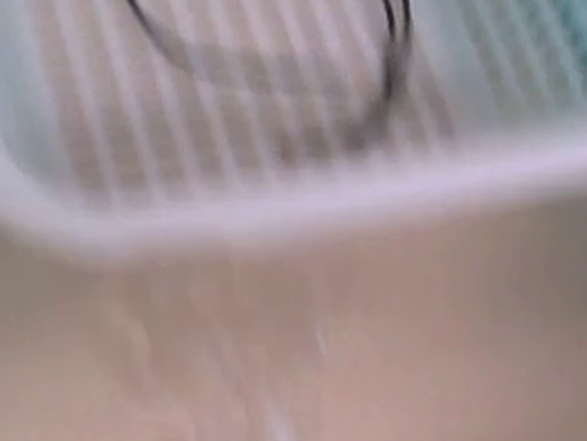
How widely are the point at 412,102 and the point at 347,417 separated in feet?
0.477

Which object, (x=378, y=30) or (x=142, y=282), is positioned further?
(x=378, y=30)

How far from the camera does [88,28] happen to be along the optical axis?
36.2cm

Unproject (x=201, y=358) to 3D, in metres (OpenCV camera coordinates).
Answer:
(-0.034, 0.052, 0.325)

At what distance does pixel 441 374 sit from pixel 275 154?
4.42 inches

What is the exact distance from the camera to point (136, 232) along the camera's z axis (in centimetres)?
22.5

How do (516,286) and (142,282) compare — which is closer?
(142,282)

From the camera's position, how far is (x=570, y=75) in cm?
36.2

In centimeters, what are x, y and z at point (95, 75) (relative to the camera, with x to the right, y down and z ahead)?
(-7.8, -5.7, 35.4)

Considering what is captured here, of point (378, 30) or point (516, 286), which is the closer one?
point (516, 286)

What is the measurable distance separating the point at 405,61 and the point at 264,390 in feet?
0.546

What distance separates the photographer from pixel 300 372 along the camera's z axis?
33.4 centimetres

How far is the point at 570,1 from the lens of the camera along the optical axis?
1.189ft

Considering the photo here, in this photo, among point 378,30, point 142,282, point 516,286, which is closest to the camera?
point 142,282

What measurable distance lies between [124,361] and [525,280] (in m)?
0.178

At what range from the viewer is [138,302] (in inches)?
12.85

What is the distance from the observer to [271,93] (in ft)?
1.231

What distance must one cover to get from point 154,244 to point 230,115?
0.478 ft

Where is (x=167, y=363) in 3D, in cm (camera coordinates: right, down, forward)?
(-4.6, 5.3, 32.0)

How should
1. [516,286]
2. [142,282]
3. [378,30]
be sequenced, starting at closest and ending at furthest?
[142,282]
[516,286]
[378,30]

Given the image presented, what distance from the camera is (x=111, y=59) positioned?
359 millimetres

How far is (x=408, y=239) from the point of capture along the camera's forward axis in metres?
0.374

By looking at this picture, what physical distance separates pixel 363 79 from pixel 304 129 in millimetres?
40
